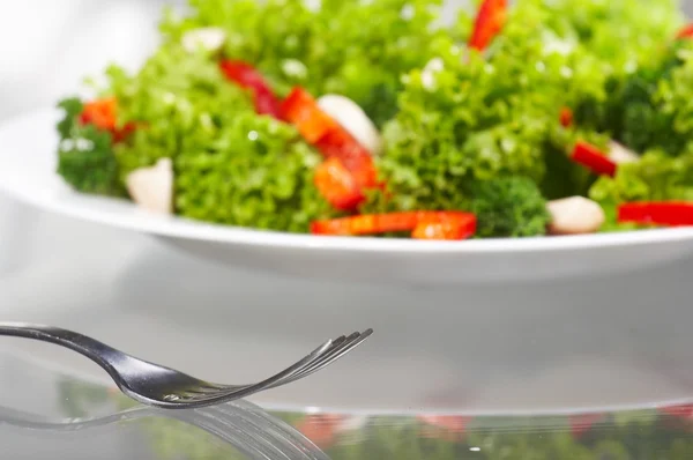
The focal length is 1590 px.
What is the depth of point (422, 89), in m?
0.52
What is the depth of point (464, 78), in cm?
52.6
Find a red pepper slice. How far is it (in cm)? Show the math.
Location: (402, 224)
Endpoints: (311, 225), (475, 223)
Size in the image = √((475 − 311)² + (225 − 223)²) = 164 px
Actual size ≈ 5.2 cm
Depth = focal length × actual size / size in the image = 1590 × 5.2 / 164 = 50.4 cm
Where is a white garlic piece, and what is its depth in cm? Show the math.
Location: (352, 120)
Endpoints: (322, 96), (381, 148)
Size in the image = √((381 − 322)² + (148 − 96)²) = 79 px
Actual size ≈ 2.7 cm
Depth = focal length × actual size / size in the image = 1590 × 2.7 / 79 = 54.3 cm
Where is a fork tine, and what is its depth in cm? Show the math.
Location: (233, 387)
Endpoints: (196, 393), (357, 334)
Size in the image = √((357 − 196)² + (393 − 334)²) = 171 px
Actual size ≈ 4.5 cm
Depth = focal length × actual size / size in the image = 1590 × 4.5 / 171 = 41.8 cm
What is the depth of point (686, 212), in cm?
50.7
